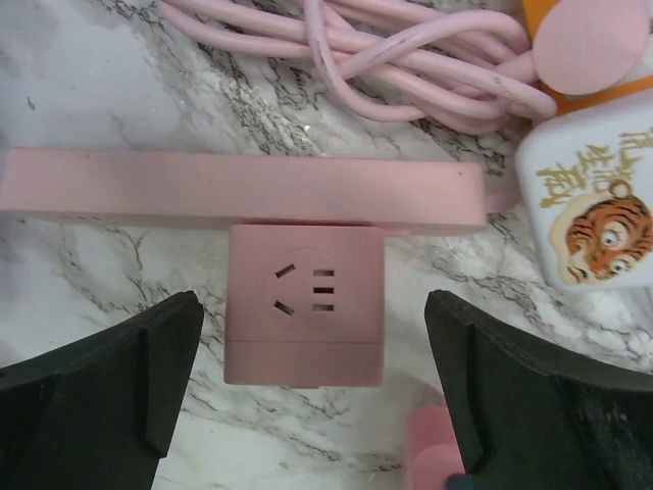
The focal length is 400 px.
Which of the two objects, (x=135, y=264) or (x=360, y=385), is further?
(x=135, y=264)

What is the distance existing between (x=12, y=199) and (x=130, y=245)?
5.8 centimetres

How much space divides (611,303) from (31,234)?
311mm

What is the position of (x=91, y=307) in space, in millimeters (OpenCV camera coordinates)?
(-128, 33, 213)

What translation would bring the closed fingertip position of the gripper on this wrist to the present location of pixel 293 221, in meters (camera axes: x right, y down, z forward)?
(-0.008, -0.030, 0.011)

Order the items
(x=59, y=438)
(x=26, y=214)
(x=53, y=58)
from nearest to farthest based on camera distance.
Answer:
1. (x=59, y=438)
2. (x=26, y=214)
3. (x=53, y=58)

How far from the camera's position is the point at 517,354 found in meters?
0.084

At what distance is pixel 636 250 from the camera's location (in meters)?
0.122

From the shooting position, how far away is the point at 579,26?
0.139 m

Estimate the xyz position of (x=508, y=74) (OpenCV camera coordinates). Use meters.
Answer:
(0.071, -0.068, 0.157)

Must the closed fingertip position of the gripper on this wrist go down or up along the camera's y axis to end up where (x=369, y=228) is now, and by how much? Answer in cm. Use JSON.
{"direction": "up", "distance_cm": 2.7}

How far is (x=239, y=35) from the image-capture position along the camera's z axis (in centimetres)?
15.7

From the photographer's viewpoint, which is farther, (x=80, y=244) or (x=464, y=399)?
(x=80, y=244)

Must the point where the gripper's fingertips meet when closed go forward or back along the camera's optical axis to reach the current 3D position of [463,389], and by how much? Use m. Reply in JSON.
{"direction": "back", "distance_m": 0.037}

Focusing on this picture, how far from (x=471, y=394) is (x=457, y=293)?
11.3cm

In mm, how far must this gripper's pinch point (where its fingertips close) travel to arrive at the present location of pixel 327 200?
40

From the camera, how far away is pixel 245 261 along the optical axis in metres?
0.148

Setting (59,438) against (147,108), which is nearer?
(59,438)

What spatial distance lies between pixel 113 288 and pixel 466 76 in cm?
19.7

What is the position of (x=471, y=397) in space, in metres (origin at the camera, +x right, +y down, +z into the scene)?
(0.038, 0.040, 0.106)

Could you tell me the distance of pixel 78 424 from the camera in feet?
0.248

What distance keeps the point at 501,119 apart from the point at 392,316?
11.0 centimetres

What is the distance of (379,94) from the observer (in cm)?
19.6

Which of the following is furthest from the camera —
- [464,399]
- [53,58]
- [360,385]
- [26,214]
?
[53,58]

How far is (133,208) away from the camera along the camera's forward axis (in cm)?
15.7

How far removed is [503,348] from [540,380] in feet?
0.056

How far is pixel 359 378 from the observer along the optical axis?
5.65 inches
